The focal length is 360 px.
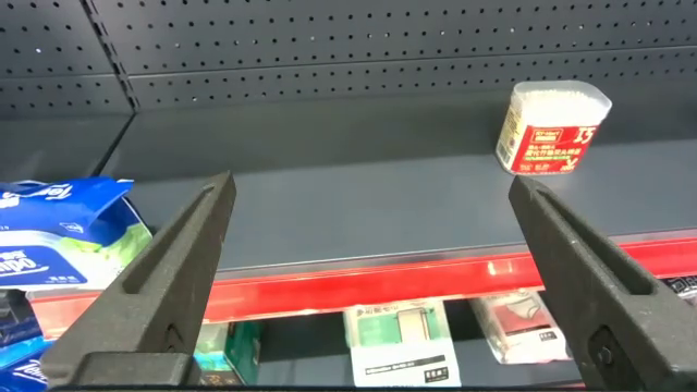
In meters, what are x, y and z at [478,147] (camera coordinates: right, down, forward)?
(0.158, -0.065, 0.427)

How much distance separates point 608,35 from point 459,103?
0.783 feet

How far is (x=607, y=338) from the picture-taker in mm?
78

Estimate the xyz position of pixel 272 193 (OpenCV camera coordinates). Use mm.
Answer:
(-79, -9, 378)

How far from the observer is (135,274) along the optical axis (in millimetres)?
82

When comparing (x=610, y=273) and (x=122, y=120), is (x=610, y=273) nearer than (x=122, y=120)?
Yes

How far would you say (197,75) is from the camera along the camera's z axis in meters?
0.489

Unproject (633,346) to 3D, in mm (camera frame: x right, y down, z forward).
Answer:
(57, 29, 70)

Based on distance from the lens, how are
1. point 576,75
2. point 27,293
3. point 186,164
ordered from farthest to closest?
point 576,75 > point 186,164 > point 27,293

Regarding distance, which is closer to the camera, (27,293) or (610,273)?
(610,273)

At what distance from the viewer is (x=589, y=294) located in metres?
0.084

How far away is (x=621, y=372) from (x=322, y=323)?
2.191 ft

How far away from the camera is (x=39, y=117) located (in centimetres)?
50.5

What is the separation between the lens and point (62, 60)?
46.5 centimetres

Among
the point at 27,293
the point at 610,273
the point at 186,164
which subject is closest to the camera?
the point at 610,273

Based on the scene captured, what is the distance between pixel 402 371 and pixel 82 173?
0.532 m

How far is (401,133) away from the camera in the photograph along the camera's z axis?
454 millimetres

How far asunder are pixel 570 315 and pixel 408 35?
1.534 feet

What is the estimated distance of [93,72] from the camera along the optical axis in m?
0.477

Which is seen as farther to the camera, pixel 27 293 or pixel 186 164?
pixel 186 164

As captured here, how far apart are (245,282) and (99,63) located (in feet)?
1.275

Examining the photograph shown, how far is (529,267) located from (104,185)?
0.348 metres

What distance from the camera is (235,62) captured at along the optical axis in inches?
18.99
